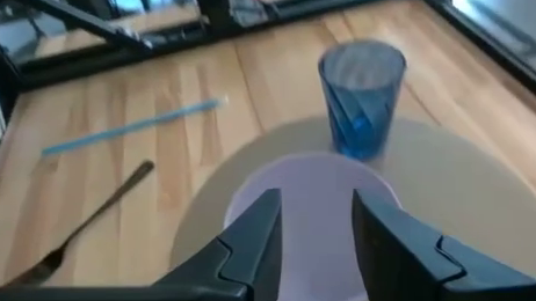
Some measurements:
**Question:** So if the arm pushes the gripper 50 centimetres forward, do the fingertips end up past the bowl located at (320, 176) or not? Answer yes or no.
**Answer:** Yes

**Question:** right or left: which way should the fork located at (132, 180) be moved, in this photo, to come into line with the gripper?
**Answer:** Right

**Question:** With respect to the fork located at (132, 180), what is the relative position of the bowl located at (320, 176) along the camera's left/right, up/down and forward/back axes?
**Answer:** Right by 22.6 centimetres, up by 1.3 centimetres, back by 9.5 centimetres

